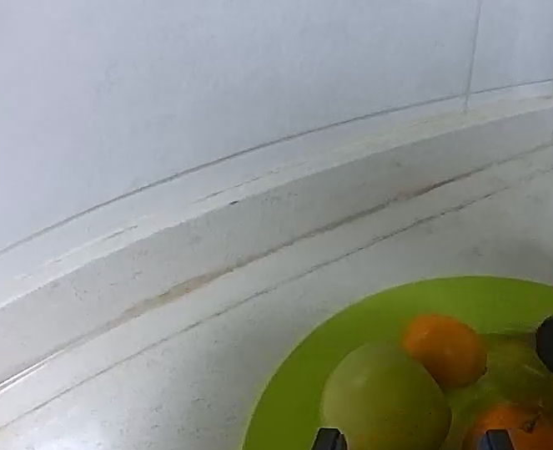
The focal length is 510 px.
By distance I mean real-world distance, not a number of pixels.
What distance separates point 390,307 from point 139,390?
131 millimetres

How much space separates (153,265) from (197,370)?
0.211ft

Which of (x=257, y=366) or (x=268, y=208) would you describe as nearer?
(x=257, y=366)

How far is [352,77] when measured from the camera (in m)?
0.305

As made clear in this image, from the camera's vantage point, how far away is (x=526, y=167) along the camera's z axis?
0.391 meters

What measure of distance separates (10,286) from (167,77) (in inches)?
5.12

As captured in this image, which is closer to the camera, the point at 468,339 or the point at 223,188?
the point at 468,339

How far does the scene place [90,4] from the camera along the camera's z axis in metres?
0.211

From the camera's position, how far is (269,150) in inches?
11.84

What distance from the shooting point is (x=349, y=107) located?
31.6 cm

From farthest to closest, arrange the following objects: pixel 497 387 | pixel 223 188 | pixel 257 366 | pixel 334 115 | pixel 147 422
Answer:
pixel 334 115 → pixel 223 188 → pixel 257 366 → pixel 147 422 → pixel 497 387

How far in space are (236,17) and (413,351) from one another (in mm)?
185

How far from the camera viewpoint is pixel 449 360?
19.9 cm

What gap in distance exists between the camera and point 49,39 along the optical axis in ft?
0.685

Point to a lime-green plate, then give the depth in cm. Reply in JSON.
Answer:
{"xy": [284, 398], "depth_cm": 20.2}

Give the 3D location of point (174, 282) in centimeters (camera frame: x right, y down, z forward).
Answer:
(-5.9, 3.1, 28.8)

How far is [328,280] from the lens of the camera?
0.293 m

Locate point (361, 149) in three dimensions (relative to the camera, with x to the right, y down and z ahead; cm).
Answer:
(5.3, -4.9, 32.5)
